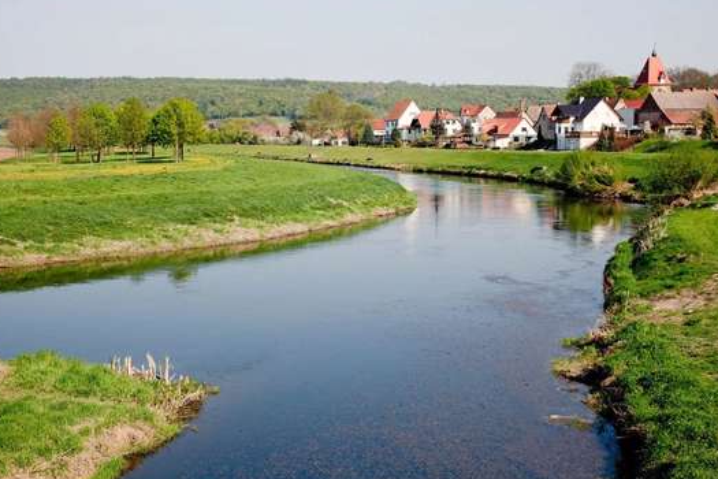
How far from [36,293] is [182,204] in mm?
19898

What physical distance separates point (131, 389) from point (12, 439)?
4.54 m

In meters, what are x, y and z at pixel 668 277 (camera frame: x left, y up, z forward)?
(-13.08, -1.59, 31.33)

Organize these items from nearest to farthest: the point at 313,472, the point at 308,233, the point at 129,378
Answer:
1. the point at 313,472
2. the point at 129,378
3. the point at 308,233

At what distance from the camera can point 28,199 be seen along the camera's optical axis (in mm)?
51932

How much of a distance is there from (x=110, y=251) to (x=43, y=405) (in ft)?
88.5

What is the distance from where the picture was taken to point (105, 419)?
18949mm

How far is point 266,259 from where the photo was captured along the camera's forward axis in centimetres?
4509

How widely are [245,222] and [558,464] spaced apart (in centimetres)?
3794

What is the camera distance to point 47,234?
145 feet

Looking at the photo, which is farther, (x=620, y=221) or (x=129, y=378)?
(x=620, y=221)

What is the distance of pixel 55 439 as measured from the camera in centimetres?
1742

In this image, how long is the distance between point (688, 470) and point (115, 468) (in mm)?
13070

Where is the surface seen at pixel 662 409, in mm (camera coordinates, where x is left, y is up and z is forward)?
(-7727, -4334, 18844)

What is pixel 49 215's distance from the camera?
4700 centimetres

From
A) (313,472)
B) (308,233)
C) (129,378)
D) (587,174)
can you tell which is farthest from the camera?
(587,174)

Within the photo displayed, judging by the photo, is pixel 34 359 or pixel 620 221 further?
pixel 620 221

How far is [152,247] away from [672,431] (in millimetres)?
35782

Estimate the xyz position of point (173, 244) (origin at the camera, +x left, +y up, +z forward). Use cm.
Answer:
(1211, -31, 4760)

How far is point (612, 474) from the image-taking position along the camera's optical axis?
17658 millimetres

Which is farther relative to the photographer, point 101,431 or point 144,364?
point 144,364

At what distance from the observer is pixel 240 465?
1836 cm

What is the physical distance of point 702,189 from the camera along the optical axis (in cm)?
6063
